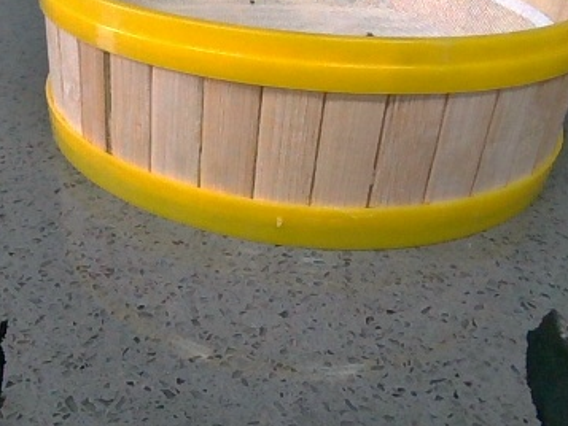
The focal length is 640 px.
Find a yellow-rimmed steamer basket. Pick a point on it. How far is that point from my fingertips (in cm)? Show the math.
Where the fingertips would meet: pixel (255, 349), depth: about 10.2 cm
Yellow-rimmed steamer basket: pixel (276, 135), depth: about 18.3 cm
Ahead = object depth - fingertip depth = 18.3 - 10.2 = 8.1 cm
Right of the fingertips: about 1.3 cm
Down from the fingertips: about -4.5 cm
Straight-line distance = sqrt(ahead^2 + right^2 + down^2) = sqrt(8.1^2 + 1.3^2 + (-4.5)^2) = 9.4 cm
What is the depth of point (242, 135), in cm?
18.6
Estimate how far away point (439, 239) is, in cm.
20.4
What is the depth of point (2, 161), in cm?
24.1
